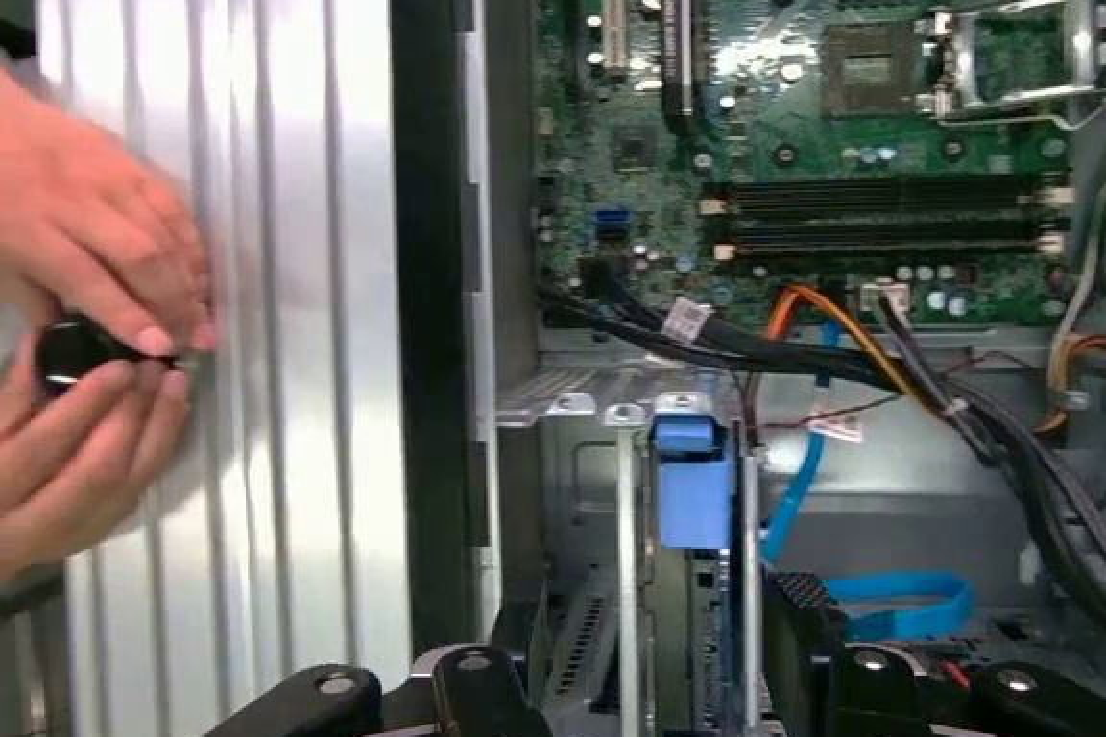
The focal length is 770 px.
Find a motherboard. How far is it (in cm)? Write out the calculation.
Location: (817, 52)
Edge pixels: (534, 85), (1095, 85)
Size in pixels = 1095 - 534 = 561 px
Actual size ≈ 24.7 cm
Depth = focal length * actual size / size in pixels = 770 * 24.7 / 561 = 33.9 cm
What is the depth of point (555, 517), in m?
0.393
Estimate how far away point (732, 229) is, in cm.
35.1
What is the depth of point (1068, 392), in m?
0.316
